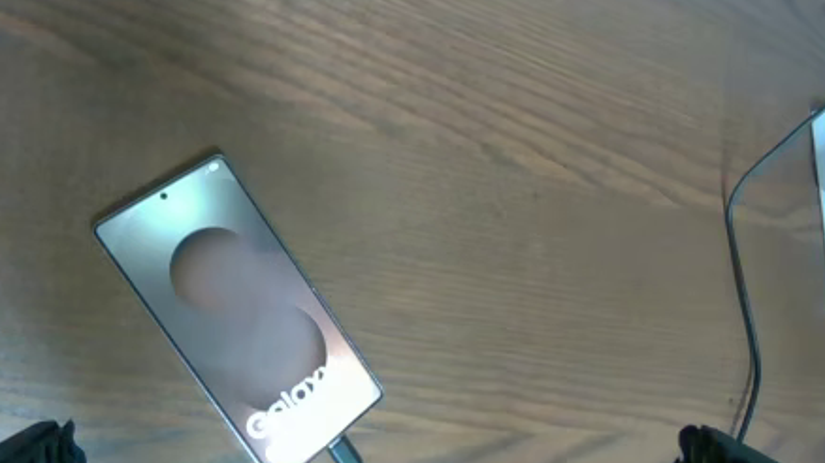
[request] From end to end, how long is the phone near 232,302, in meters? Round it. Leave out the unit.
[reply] 0.16
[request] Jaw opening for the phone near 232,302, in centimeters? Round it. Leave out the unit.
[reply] 8
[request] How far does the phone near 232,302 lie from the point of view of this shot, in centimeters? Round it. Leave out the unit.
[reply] 33
